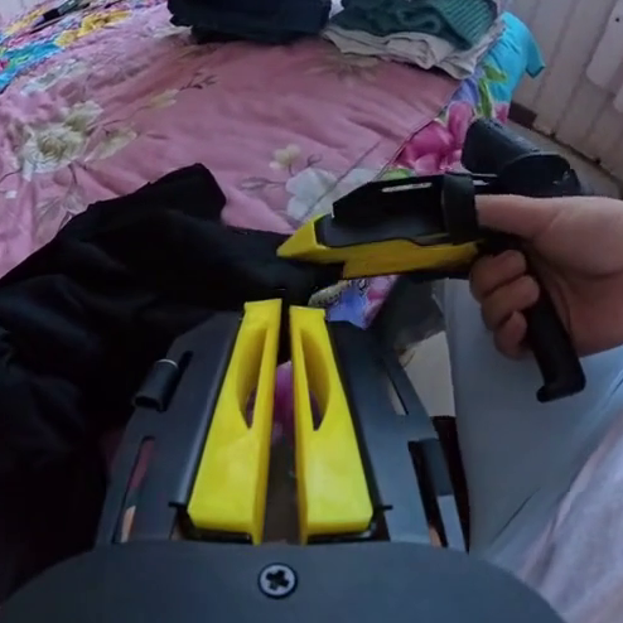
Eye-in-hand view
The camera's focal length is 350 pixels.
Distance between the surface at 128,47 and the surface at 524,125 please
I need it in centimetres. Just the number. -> 174.0
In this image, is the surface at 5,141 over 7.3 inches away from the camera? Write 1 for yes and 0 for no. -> 1
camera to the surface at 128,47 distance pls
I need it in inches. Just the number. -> 22.4
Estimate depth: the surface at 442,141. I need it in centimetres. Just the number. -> 45.7
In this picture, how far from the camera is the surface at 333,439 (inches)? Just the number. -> 3.0
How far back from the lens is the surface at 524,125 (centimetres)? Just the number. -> 144.4
